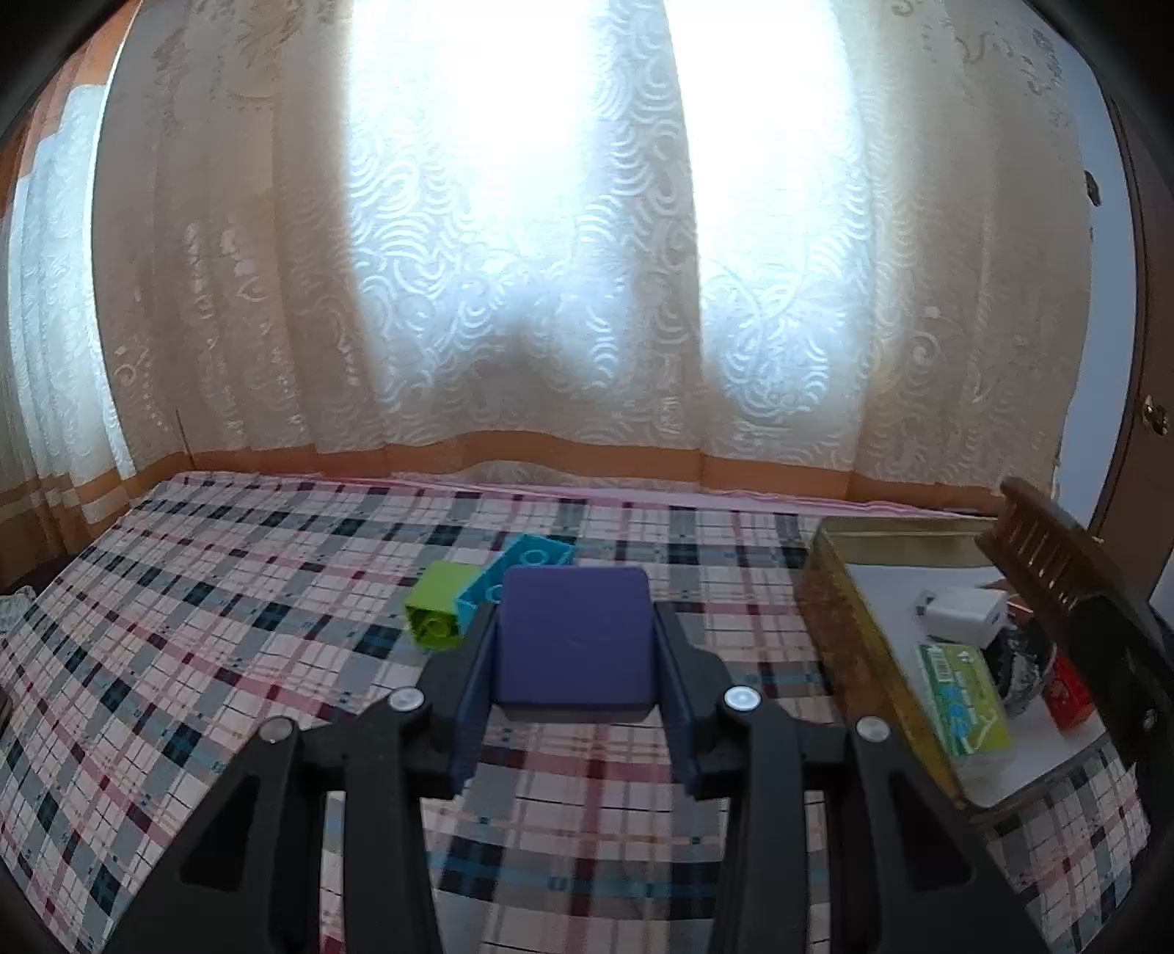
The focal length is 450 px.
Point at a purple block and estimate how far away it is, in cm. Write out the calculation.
Position in the image: (577, 650)
Edges: (497, 643), (654, 643)
Apparent span = 654 - 497 = 157 px
Actual span: about 3.8 cm
Distance from the camera = focal length * actual span / apparent span = 450 * 3.8 / 157 = 10.9 cm
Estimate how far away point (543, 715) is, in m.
0.097
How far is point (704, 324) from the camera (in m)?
0.309
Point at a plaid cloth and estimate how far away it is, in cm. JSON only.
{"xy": [238, 601], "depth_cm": 24.0}
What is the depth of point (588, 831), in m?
0.139
